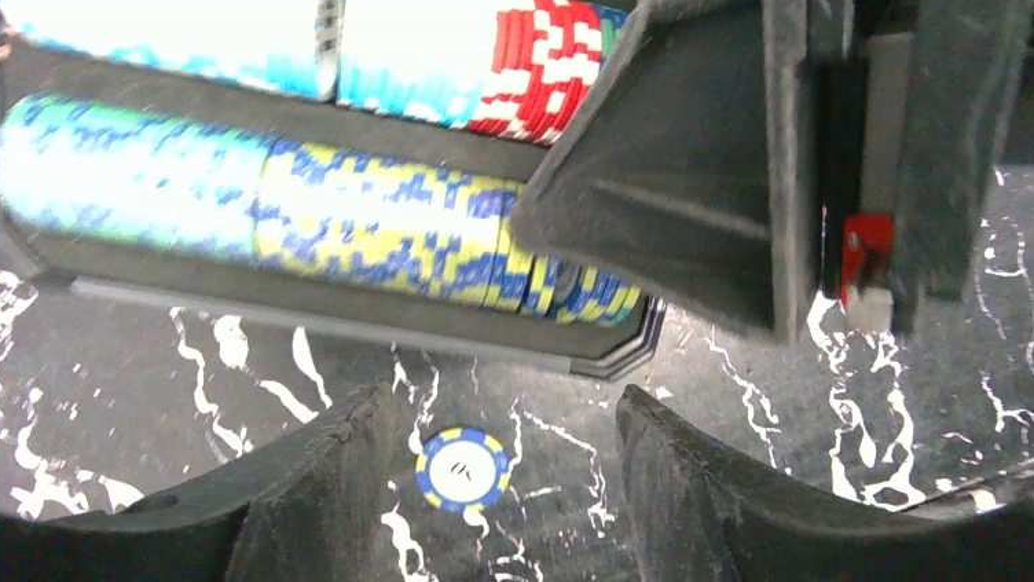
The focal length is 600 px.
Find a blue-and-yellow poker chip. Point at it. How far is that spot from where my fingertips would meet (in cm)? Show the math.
Where the fingertips would meet: at (502, 394), depth ≈ 14.9 cm
Blue-and-yellow poker chip: at (464, 461), depth ≈ 25.4 cm
Ahead = object depth - fingertip depth = 25.4 - 14.9 = 10.5 cm
Right of the fingertips ≈ -1.8 cm
Down from the fingertips ≈ 4.1 cm
Distance = √(ahead² + right² + down²) = √(10.5² + (-1.8)² + 4.1²) = 11.4 cm
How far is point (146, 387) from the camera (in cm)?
24.2
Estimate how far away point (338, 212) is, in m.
0.16
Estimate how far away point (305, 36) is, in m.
0.15
